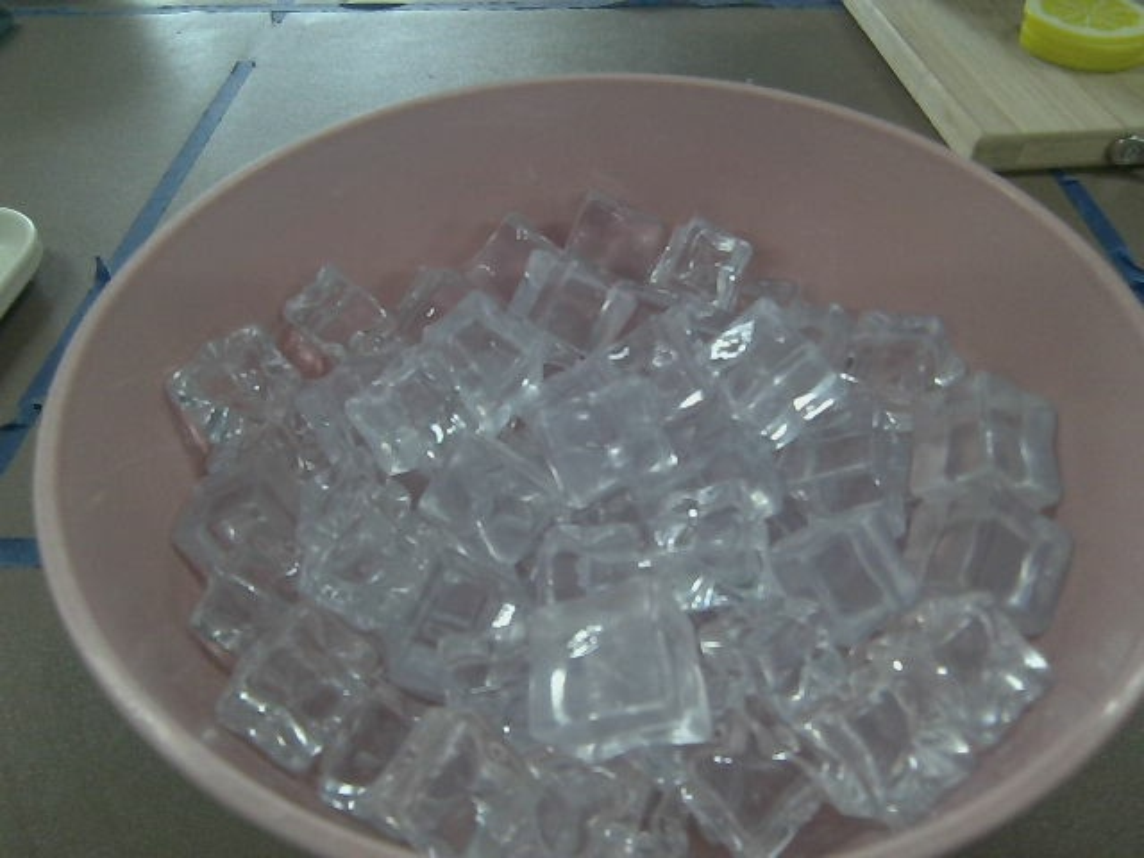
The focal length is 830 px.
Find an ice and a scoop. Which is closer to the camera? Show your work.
Ice: at (617, 683), depth ≈ 14.1 cm
Scoop: at (22, 249), depth ≈ 32.1 cm
Depths: 14.1 < 32.1
Closer to the camera: ice
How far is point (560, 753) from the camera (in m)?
0.139
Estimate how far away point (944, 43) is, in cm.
41.9
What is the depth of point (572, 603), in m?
0.153
